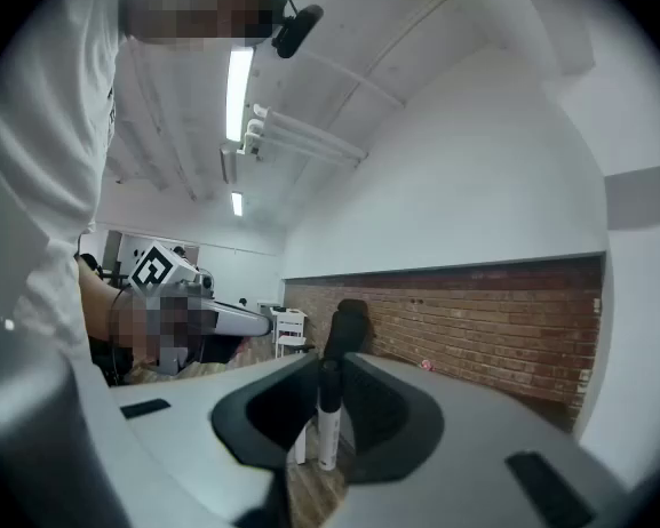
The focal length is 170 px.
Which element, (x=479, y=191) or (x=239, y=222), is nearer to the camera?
(x=479, y=191)

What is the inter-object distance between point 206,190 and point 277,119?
12.382 feet

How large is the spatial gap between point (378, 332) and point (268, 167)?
260.0 centimetres

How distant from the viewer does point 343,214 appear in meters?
2.181

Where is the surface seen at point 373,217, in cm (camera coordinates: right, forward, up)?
(41.8, 161.1, 44.8)

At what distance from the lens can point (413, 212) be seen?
46.60 inches

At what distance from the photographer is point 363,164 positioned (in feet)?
6.343

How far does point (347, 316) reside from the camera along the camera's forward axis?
69.09 inches

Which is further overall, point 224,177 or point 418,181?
point 224,177

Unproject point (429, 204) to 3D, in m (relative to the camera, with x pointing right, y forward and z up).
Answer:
(0.682, 1.064, 0.416)

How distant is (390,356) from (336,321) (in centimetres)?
71.6

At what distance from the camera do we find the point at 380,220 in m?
1.515

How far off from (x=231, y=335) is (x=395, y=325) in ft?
4.453

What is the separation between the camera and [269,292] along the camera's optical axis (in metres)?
4.965

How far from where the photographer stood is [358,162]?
6.651 ft

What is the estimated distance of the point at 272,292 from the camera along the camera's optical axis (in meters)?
5.008

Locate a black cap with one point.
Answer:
(330, 390)

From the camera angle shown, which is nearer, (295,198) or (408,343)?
(408,343)
